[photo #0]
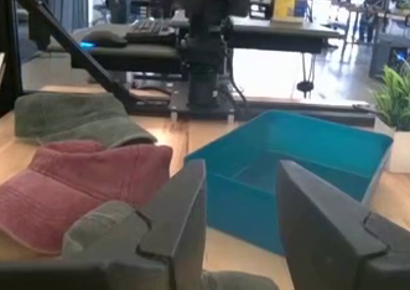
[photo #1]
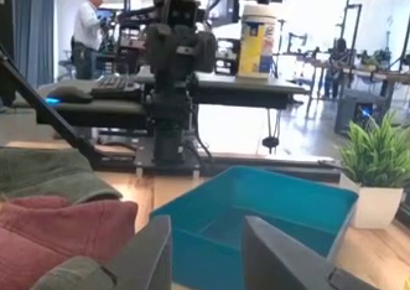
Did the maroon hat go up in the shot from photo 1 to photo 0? Yes.
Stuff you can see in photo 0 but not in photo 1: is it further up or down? Down.
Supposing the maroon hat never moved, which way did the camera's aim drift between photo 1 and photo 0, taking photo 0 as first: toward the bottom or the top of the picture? The top.
